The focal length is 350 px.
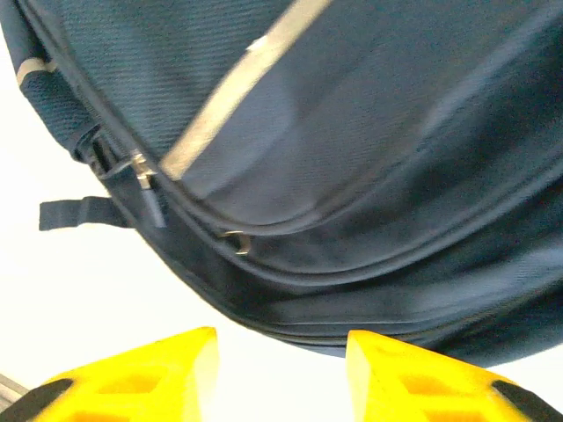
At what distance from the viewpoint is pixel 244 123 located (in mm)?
120

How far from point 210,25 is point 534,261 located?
13.6 centimetres

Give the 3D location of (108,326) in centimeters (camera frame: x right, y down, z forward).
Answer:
(-13.6, 8.9, 27.0)

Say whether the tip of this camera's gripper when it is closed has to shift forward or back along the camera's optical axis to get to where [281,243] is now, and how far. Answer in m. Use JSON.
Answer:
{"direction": "forward", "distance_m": 0.049}

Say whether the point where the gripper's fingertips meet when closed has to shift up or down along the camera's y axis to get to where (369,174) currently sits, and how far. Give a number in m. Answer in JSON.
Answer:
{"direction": "up", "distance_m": 0.049}

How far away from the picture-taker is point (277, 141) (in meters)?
0.118

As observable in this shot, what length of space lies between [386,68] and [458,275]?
75mm

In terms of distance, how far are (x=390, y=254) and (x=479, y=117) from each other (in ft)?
0.173

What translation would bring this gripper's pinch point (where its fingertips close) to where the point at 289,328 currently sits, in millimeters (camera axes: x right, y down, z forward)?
(3, 15, 61)

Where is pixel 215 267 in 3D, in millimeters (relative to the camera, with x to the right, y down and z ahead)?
(-33, 27, 174)

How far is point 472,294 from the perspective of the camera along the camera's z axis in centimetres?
11.9

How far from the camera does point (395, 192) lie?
0.119 metres

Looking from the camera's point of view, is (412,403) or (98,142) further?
(98,142)

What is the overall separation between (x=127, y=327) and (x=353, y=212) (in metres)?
0.218

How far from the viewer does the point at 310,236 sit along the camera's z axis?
0.136 metres

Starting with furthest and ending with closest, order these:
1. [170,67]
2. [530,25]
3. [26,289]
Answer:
[26,289], [170,67], [530,25]

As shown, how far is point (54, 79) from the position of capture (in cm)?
24.2

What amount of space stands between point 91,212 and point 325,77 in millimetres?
242

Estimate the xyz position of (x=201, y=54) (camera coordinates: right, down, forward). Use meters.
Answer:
(-0.029, -0.058, 0.126)

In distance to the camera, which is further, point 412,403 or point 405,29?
point 405,29

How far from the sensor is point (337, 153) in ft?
0.369

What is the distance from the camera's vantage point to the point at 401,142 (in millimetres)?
105

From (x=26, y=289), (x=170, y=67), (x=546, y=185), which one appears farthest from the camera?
(x=26, y=289)

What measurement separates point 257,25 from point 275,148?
4.1 cm

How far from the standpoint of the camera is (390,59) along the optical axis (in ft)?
0.331

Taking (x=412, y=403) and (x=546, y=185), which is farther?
(x=546, y=185)

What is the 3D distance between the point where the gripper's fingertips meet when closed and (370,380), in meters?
0.028
